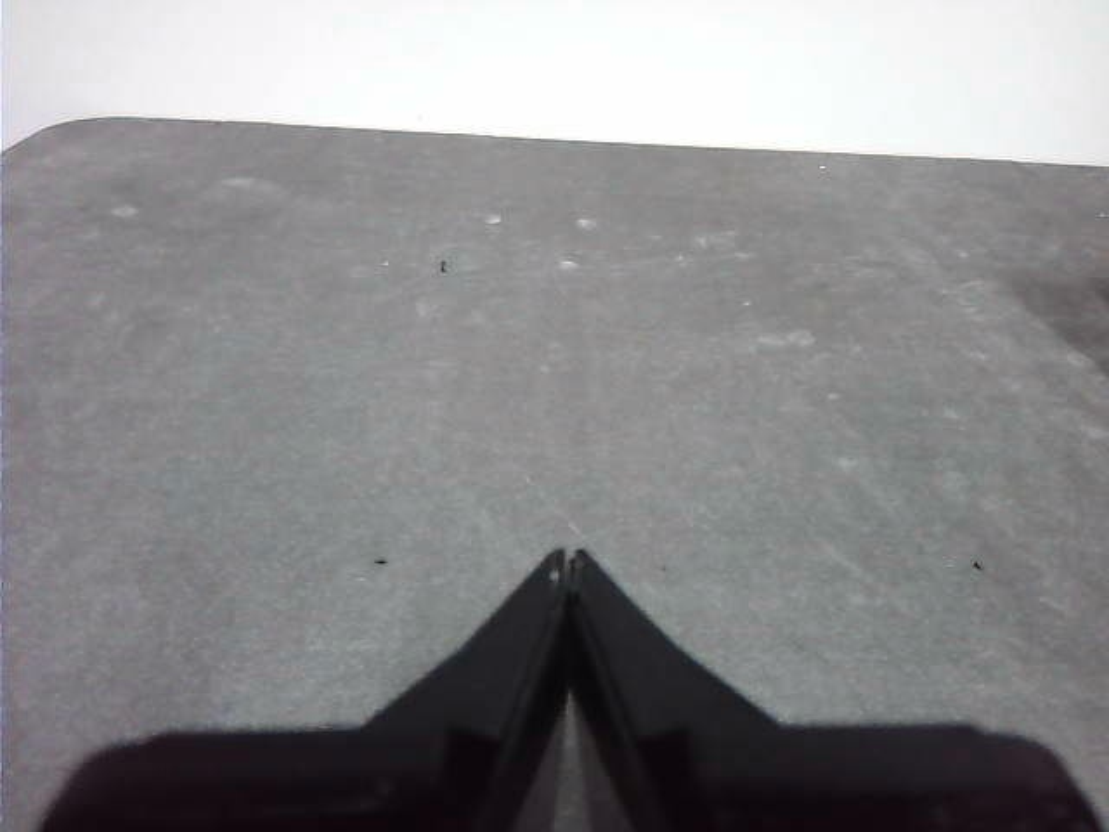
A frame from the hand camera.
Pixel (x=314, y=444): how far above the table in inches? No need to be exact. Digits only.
0

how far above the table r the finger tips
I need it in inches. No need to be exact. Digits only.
4

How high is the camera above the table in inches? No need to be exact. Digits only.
8

